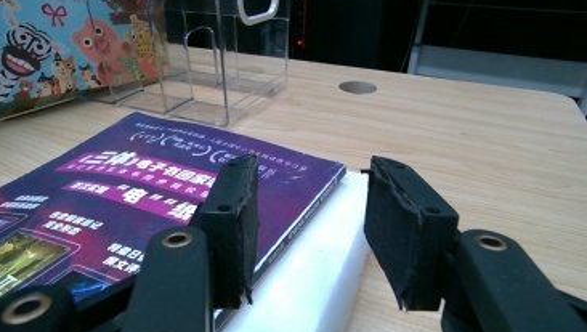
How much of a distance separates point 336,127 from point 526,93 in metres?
0.273

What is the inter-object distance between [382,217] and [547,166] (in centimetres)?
28.5

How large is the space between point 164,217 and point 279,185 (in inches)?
2.42

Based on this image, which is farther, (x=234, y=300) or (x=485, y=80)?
(x=485, y=80)

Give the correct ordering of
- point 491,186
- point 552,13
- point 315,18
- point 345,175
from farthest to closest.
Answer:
point 315,18 → point 552,13 → point 491,186 → point 345,175

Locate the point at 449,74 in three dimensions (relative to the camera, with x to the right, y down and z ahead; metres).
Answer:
(0.783, -0.458, 1.770)

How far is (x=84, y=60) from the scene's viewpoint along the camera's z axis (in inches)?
15.89

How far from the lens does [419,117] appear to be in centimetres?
38.5

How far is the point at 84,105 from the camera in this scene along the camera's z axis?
0.410 meters

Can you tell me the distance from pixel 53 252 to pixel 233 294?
0.117 m

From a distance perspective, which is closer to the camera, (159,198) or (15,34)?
(159,198)

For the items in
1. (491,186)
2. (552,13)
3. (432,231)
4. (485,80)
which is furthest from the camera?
(485,80)

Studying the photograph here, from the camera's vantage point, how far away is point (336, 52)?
1.900m

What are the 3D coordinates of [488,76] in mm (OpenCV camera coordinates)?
(937, -432, 1699)

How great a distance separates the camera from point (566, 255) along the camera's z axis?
0.215 m

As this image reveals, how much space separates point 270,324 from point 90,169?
5.94 inches

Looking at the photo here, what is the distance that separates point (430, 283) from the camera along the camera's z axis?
77 mm

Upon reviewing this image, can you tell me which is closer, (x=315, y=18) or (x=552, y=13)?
(x=552, y=13)

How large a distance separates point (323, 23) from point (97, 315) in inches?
81.30

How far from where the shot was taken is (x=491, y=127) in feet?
1.200

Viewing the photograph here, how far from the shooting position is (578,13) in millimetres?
1464

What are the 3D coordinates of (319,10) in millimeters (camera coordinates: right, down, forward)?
(145, -862, 1946)

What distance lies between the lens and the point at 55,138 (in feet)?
1.113
